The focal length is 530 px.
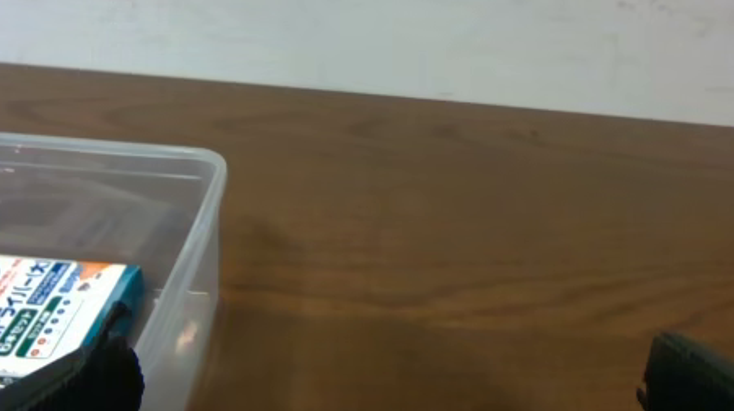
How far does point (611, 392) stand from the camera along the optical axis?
298mm

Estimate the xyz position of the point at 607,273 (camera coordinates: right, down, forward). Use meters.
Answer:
(0.177, 0.050, 0.382)

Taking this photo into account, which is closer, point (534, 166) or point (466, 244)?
point (466, 244)

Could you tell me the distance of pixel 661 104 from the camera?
2.003ft

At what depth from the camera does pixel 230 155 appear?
0.476 metres

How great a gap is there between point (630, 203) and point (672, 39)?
0.772ft

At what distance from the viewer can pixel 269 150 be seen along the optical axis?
19.29 inches

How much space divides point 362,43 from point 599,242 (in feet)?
1.075

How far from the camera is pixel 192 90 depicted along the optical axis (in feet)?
1.912

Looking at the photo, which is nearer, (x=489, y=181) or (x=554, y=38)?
(x=489, y=181)

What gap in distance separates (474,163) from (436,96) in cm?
14.3

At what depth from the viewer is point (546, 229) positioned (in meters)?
0.420

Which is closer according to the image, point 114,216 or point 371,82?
point 114,216

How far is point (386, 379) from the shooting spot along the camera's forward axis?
295 millimetres

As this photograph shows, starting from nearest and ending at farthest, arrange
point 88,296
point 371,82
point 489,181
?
point 88,296 → point 489,181 → point 371,82

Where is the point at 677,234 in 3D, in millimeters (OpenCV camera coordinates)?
(260, 24, 430)

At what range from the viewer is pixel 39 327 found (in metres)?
0.275

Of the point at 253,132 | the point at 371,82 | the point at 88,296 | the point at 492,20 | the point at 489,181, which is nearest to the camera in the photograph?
the point at 88,296

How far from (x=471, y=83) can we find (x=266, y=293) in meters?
0.375

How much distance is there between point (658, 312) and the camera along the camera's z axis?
353 mm

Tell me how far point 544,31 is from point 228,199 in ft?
1.258

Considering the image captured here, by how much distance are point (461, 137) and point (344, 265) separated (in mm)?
234

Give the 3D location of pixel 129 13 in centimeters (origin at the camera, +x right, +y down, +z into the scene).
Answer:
(-25.4, -20.6, 56.4)
